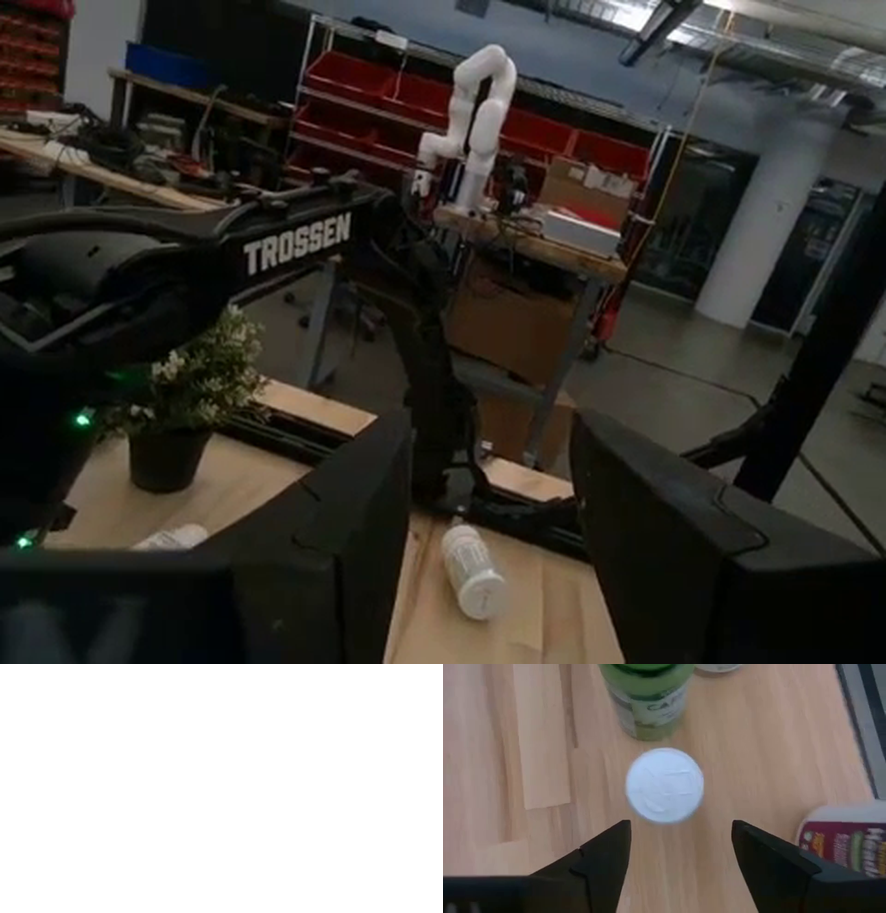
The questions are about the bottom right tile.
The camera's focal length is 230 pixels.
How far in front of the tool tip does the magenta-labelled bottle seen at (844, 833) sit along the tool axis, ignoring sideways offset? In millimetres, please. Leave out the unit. 12
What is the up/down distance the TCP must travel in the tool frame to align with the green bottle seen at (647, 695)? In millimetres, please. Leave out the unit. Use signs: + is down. -60
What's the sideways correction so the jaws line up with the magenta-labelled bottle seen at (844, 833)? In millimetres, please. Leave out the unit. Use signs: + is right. 91
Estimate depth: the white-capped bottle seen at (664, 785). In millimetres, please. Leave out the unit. 95
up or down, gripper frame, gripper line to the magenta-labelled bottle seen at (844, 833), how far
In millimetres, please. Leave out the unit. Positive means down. 11
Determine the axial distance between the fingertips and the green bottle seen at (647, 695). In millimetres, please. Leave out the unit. 16
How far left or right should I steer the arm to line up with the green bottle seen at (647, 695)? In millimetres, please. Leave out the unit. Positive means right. -18
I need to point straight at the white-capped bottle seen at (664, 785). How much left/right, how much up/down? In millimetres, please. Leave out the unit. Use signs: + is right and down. [-10, -24]
